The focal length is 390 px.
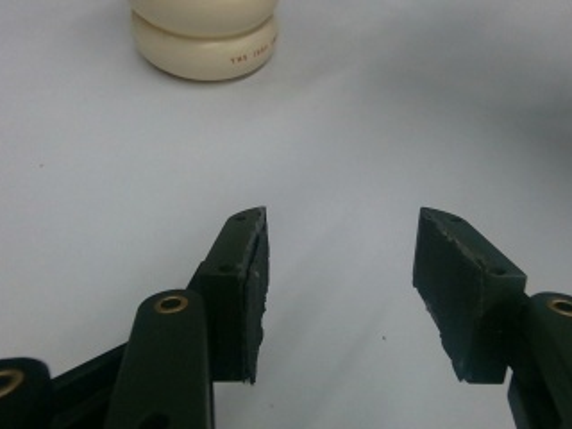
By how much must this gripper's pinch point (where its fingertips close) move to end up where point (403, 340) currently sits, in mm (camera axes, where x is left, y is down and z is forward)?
(-40, 53, 72)

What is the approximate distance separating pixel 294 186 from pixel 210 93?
0.10m

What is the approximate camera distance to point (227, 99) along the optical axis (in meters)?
0.27

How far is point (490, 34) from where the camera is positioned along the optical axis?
0.35 metres

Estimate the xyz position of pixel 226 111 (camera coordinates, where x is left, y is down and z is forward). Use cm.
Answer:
(3.9, -6.8, 26.1)

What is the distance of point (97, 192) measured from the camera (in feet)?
0.71

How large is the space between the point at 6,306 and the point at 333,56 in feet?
0.87

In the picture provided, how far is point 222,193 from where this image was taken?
22.4 cm

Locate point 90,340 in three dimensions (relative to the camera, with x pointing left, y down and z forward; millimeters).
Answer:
(85, 55, 174)

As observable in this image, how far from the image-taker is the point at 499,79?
0.31 meters

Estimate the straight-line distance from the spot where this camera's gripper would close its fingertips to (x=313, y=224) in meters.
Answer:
0.10

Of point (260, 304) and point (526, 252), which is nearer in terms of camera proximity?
point (260, 304)

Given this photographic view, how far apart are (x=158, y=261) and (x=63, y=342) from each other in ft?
0.17

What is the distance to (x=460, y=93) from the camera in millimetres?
297

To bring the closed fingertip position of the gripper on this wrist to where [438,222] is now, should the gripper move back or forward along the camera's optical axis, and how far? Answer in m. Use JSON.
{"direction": "back", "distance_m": 0.022}

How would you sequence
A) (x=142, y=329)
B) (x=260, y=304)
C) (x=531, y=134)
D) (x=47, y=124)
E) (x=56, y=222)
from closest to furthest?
(x=142, y=329), (x=260, y=304), (x=56, y=222), (x=47, y=124), (x=531, y=134)

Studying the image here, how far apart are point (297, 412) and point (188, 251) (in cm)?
9.3

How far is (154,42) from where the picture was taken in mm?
255

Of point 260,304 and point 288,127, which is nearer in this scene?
point 260,304

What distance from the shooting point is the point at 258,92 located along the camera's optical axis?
0.905ft

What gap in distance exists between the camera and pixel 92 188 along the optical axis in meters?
0.22

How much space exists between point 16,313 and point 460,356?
0.609 feet

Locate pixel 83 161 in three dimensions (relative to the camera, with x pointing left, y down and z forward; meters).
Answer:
(0.116, -0.030, 0.229)

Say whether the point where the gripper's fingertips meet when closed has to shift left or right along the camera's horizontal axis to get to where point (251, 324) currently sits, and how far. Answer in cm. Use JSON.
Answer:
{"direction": "left", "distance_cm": 2.4}

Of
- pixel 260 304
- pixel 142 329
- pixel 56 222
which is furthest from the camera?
pixel 56 222

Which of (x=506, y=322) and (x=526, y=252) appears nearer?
(x=506, y=322)

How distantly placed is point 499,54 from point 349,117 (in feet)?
0.58
